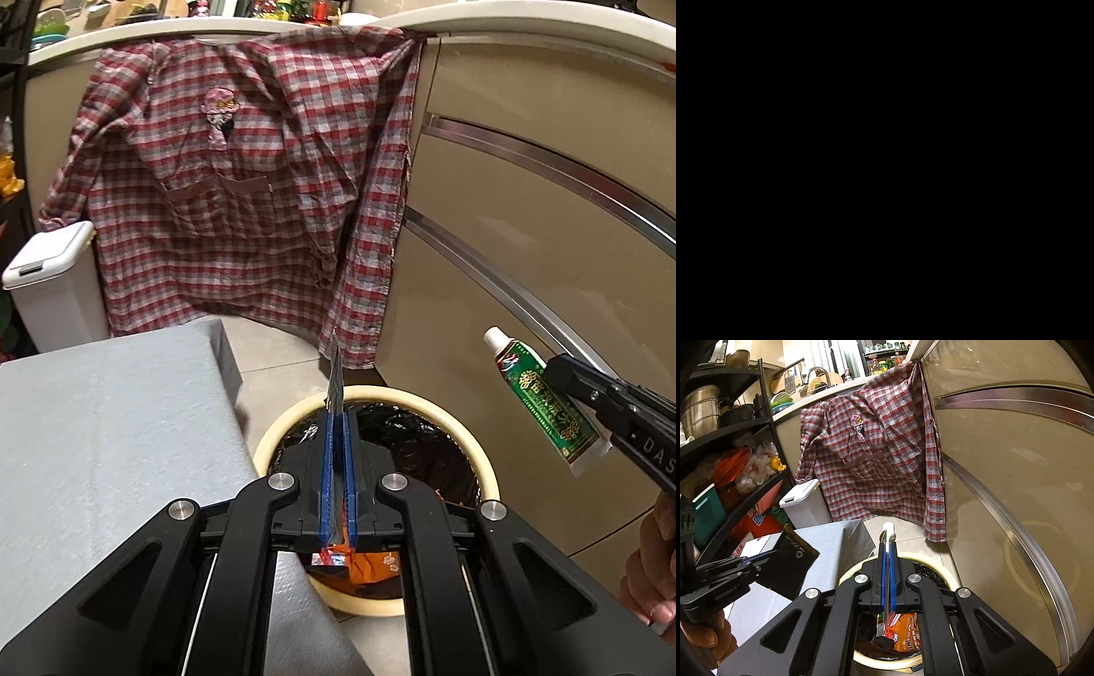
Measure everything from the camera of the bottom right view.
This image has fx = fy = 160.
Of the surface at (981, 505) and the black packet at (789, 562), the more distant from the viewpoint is the surface at (981, 505).
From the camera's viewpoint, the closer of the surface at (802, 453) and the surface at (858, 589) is the surface at (858, 589).
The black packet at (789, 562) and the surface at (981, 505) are 331 mm apart.
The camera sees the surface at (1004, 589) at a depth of 189 mm.
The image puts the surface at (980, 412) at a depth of 184 mm.
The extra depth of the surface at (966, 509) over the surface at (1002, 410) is 219 mm.
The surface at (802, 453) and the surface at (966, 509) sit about 842 mm from each other.
